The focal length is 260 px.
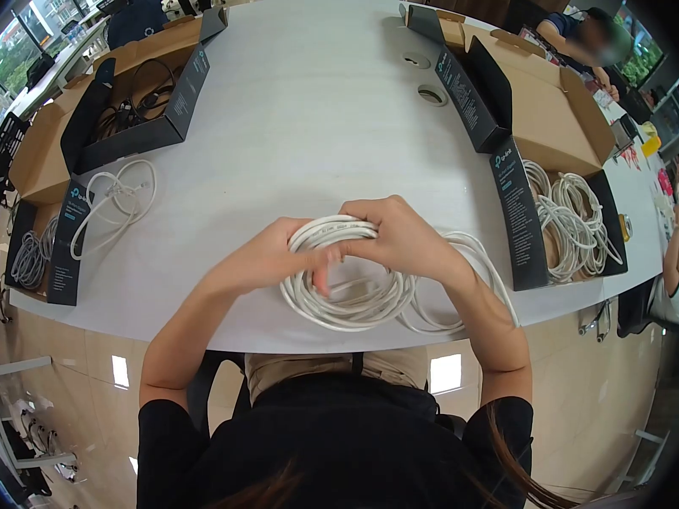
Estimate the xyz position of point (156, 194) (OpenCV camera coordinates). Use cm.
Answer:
(-29.0, -9.6, 33.2)

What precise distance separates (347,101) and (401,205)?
278mm

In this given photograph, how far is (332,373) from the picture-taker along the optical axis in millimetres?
438

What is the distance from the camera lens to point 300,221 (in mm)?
245

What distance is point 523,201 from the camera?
30.6cm

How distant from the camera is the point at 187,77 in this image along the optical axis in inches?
12.97

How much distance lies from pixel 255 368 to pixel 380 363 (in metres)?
0.257

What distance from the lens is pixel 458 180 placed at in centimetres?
37.5

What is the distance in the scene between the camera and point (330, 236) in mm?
236

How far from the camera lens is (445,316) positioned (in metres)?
0.327

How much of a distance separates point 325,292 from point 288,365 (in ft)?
0.904

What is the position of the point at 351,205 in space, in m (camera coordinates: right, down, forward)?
(0.011, -0.047, 0.245)

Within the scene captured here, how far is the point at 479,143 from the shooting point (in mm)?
368

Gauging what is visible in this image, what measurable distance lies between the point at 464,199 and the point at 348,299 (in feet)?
0.785

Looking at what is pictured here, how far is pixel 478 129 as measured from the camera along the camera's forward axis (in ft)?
1.184

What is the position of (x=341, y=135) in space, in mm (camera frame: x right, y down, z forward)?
(6, -186, 379)
